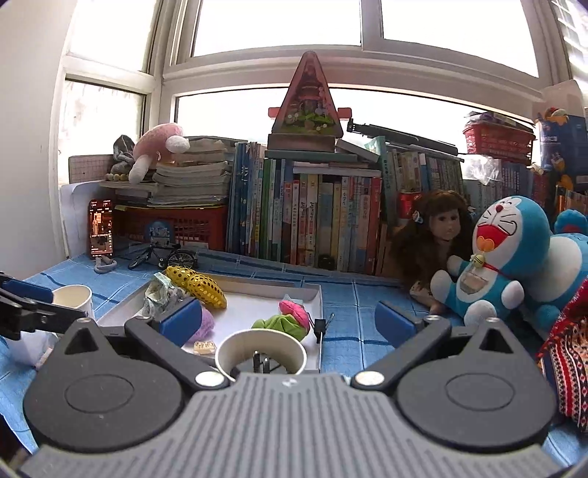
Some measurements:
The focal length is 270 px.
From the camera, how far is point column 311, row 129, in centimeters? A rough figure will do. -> ~65 cm
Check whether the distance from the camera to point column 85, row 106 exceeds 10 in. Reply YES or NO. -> YES
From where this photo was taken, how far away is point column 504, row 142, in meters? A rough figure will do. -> ~0.52 m
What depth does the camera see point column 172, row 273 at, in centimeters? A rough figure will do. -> ~42 cm
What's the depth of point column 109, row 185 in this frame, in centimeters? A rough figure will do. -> ~60 cm
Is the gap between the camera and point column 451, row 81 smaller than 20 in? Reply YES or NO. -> NO
